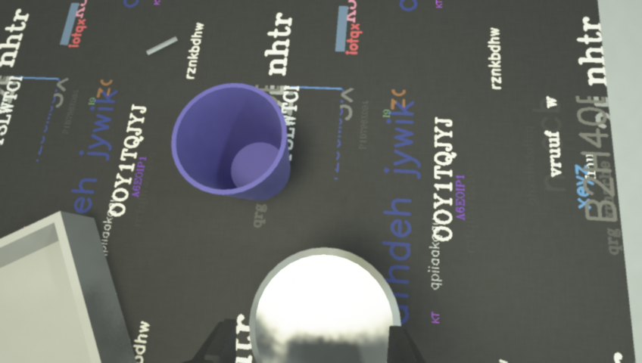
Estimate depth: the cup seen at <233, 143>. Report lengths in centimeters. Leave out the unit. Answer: 30.0
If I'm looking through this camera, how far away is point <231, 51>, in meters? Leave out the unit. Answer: 0.342
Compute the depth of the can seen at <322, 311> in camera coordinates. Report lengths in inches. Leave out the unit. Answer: 6.9
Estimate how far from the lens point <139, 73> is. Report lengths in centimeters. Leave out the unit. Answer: 34.5
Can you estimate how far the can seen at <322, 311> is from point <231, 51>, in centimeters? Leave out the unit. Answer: 26.1
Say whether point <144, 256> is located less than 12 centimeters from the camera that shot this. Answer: no
